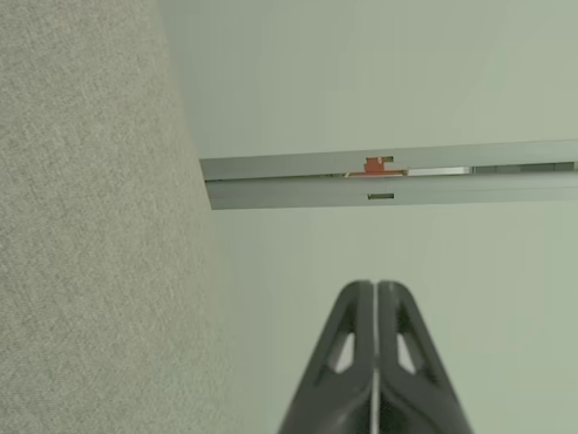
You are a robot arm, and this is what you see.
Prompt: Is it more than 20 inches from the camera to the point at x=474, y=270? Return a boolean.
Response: true

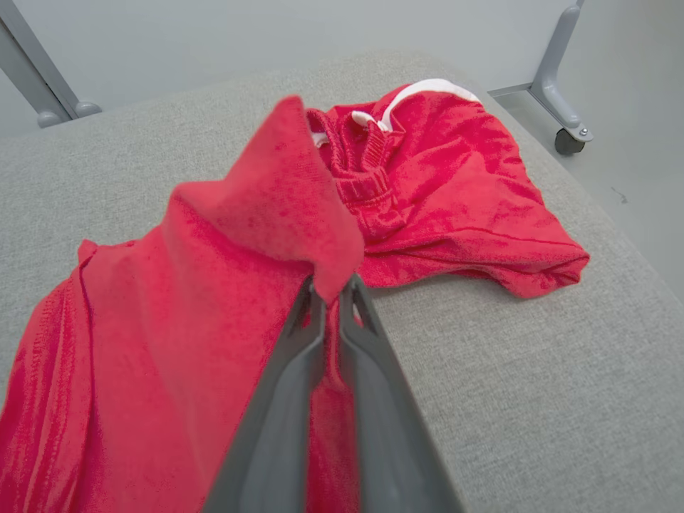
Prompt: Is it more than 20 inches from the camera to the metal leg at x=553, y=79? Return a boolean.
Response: true

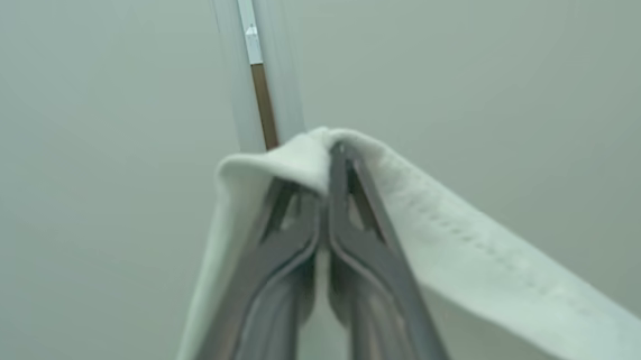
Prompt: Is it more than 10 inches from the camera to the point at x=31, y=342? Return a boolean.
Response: true

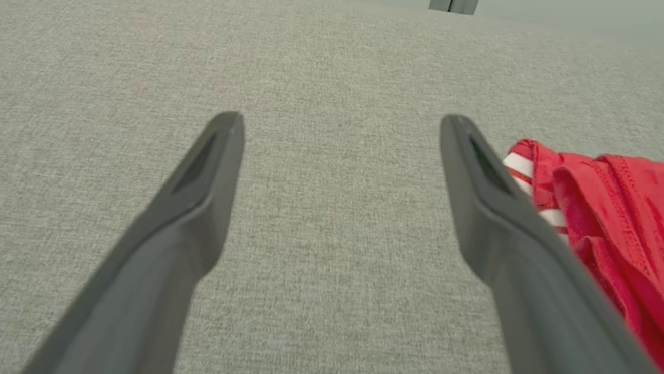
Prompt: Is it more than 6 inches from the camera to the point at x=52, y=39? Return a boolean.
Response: true

